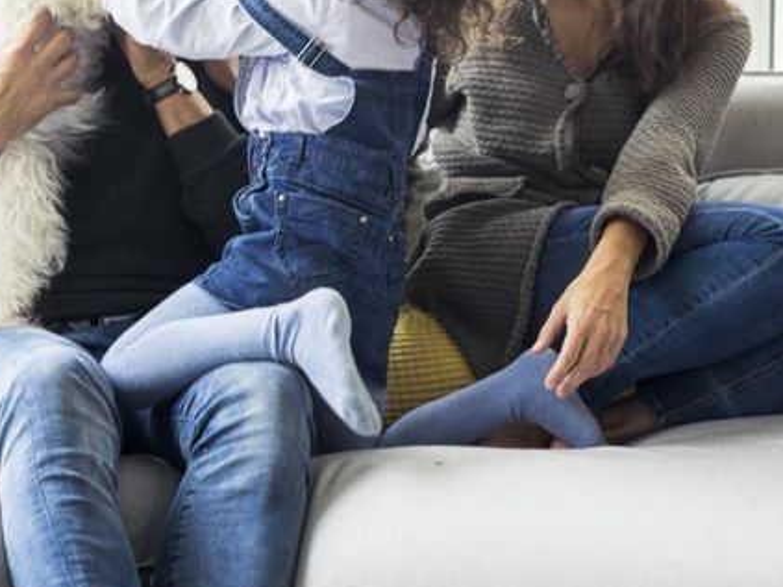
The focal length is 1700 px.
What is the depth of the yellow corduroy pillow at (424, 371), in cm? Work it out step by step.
Opposite edges: (405, 305), (405, 415)
Actual size ≈ 13.5 cm
Size in pixels = 415 - 305 = 110 px
Distance from the camera = focal length × actual size / size in pixels = 1700 × 13.5 / 110 = 208.6 cm
